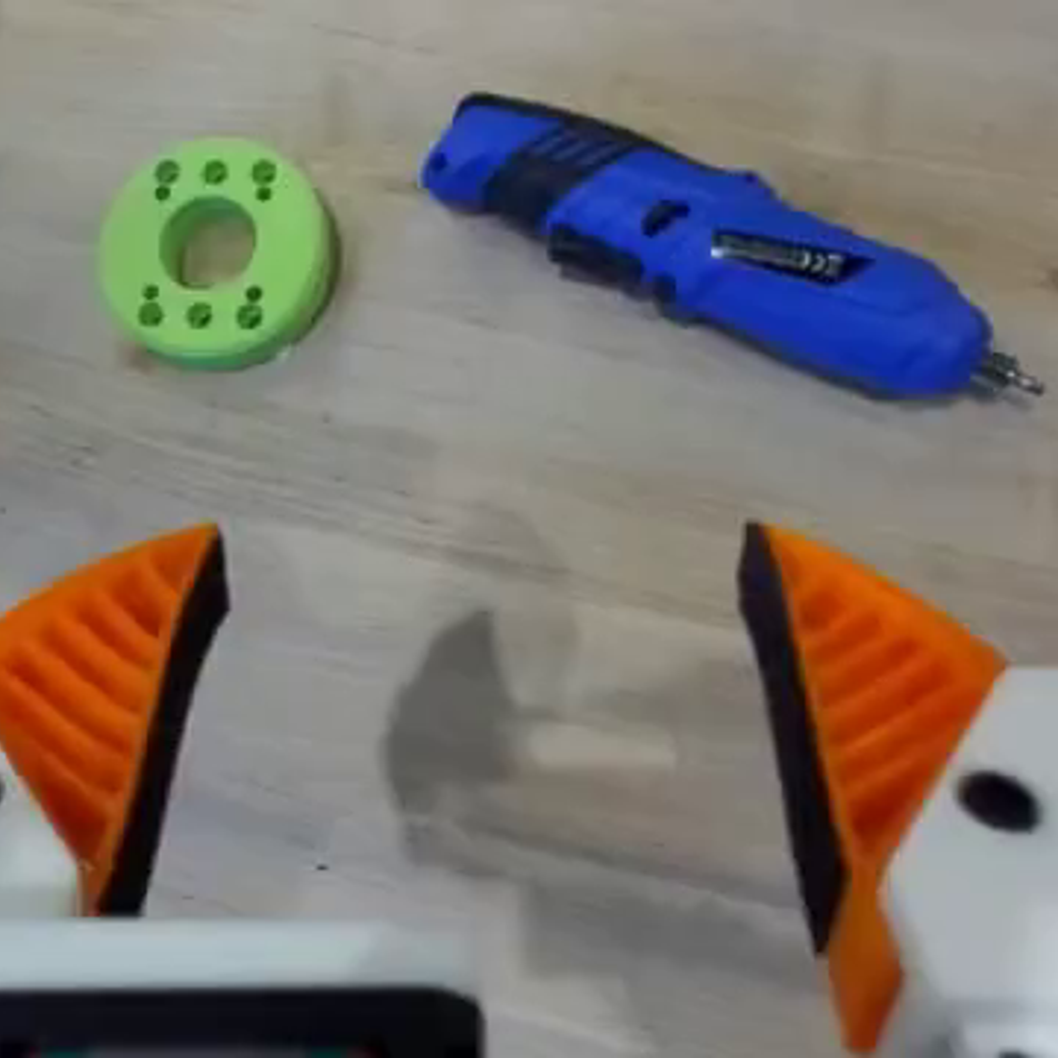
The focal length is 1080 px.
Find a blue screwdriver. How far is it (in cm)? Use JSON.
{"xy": [665, 224], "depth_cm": 36.5}
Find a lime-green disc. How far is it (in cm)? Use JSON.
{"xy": [213, 327], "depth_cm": 39.7}
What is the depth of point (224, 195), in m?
0.406
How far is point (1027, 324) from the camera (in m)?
0.387
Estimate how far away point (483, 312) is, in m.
0.409
